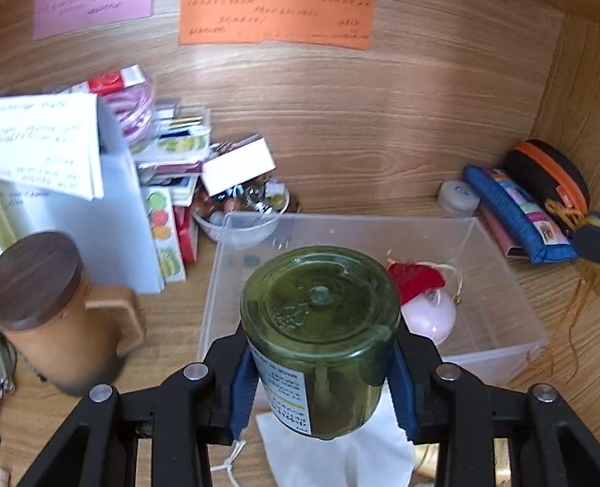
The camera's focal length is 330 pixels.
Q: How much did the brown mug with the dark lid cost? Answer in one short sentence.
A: The photo doesn't show what the mug cost, so I can't tell.
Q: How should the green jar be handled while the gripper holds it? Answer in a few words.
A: Grip firmly but gently; avoid dropping it.
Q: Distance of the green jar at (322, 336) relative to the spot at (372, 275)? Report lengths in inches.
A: 1 inch
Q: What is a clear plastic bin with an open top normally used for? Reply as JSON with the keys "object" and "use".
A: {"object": "clear plastic bin", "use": "storing and organising small items"}
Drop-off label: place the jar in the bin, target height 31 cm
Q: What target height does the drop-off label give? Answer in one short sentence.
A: The label gives a target height of 31 cm.
